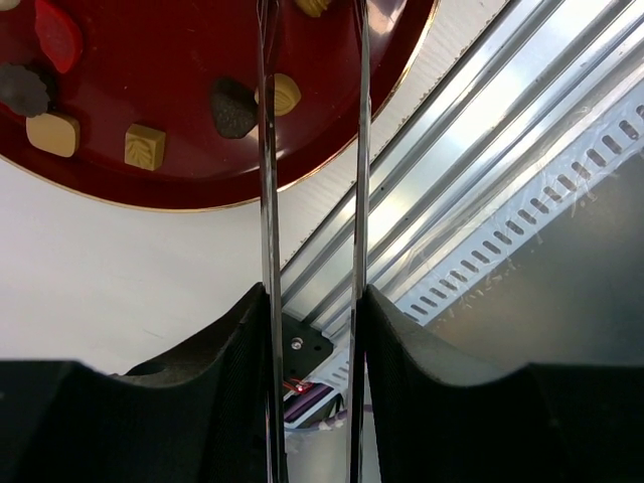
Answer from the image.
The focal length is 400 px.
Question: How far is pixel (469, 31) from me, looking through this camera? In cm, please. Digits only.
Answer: 21.5

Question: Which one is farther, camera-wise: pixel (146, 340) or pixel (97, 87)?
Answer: pixel (146, 340)

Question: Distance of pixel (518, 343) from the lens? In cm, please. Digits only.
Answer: 35.4

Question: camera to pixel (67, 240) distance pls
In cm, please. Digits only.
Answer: 29.7

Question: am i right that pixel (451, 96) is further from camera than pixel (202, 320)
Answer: nope

